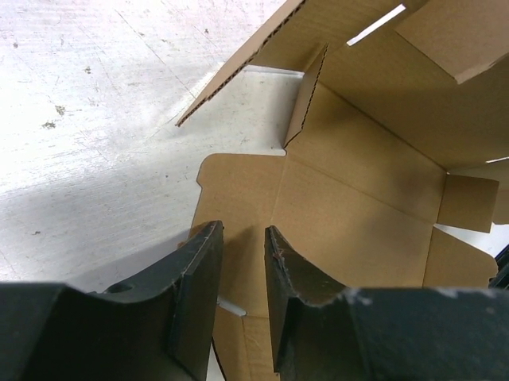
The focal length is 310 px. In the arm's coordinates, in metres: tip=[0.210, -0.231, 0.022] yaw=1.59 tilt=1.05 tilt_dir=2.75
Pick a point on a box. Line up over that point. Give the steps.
Box: pixel (400, 122)
Spot straight below the gripper: (230, 228)
Error right in the image ≈ 0.116 m
Error up in the image ≈ 0.068 m
Image right, in the arm's axes = (cos(yaw), sin(yaw)) = (cos(1.59), sin(1.59)) = (-0.019, 1.000)
Image up, in the arm's axes = (-sin(yaw), cos(yaw)) = (-1.000, -0.019)
Move = error right × image right + error up × image up = 0.116 × (-0.019, 1.000) + 0.068 × (-1.000, -0.019) = (-0.070, 0.115) m
Target = tip + move = (0.210, -0.231) + (-0.070, 0.115) = (0.140, -0.116) m
Distance to move = √((-0.070)² + 0.115²) = 0.135 m
Lined up before the move (within 0.02 m)? 0.135 ≥ 0.02, so no
